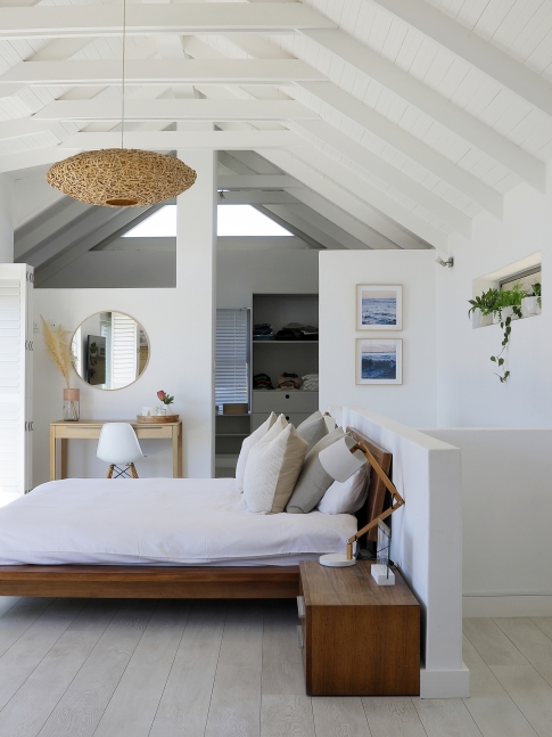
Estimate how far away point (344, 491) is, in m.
3.752
